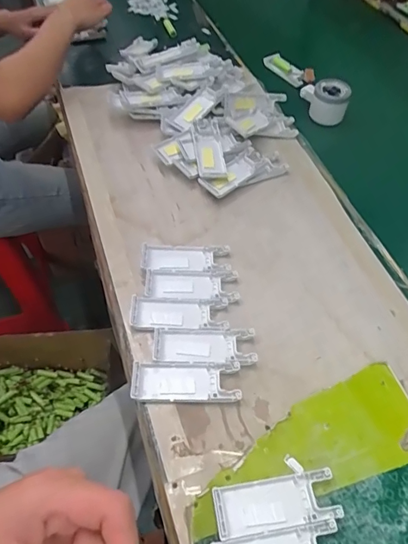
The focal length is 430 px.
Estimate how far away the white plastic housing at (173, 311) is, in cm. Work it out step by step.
Edges: (130, 319), (229, 324)
Real size ≈ 10.9 cm
Size in pixels = √((229 − 130)² + (324 − 319)²) = 99 px
Distance from the camera = focal length × real size ÷ size in pixels = 430 × 10.9 ÷ 99 = 47.3 cm
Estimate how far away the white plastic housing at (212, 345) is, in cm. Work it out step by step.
Edges: (153, 355), (257, 355)
Real size ≈ 10.9 cm
Size in pixels = 257 − 153 = 104 px
Distance from the camera = focal length × real size ÷ size in pixels = 430 × 10.9 ÷ 104 = 45.1 cm
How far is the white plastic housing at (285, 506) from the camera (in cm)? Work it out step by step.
Edges: (217, 530), (342, 508)
Real size ≈ 10.7 cm
Size in pixels = √((342 − 217)² + (530 − 508)²) = 127 px
Distance from the camera = focal length × real size ÷ size in pixels = 430 × 10.7 ÷ 127 = 36.2 cm
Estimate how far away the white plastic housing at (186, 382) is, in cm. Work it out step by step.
Edges: (130, 388), (241, 391)
Real size ≈ 11.0 cm
Size in pixels = √((241 − 130)² + (391 − 388)²) = 111 px
Distance from the camera = focal length × real size ÷ size in pixels = 430 × 11.0 ÷ 111 = 42.6 cm
